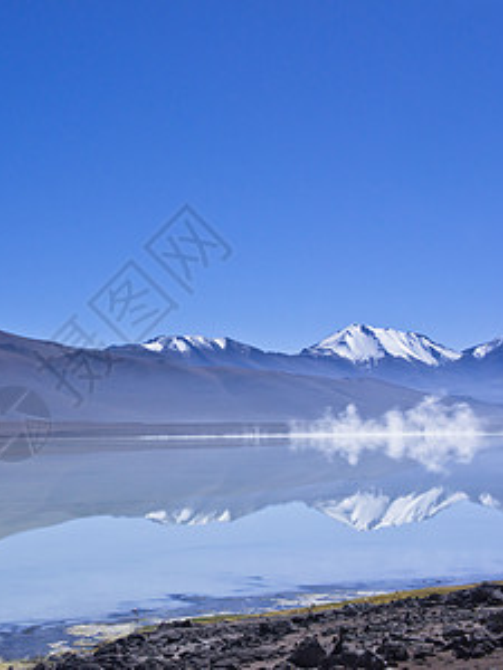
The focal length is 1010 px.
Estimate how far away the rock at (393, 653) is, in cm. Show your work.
Edges: (376, 651), (409, 651)
Physical size ≈ 25.5 cm
Size in the image = 409 - 376 = 33 px
Distance from the camera = focal length * physical size / size in the image = 1010 * 25.5 / 33 = 780.5 cm
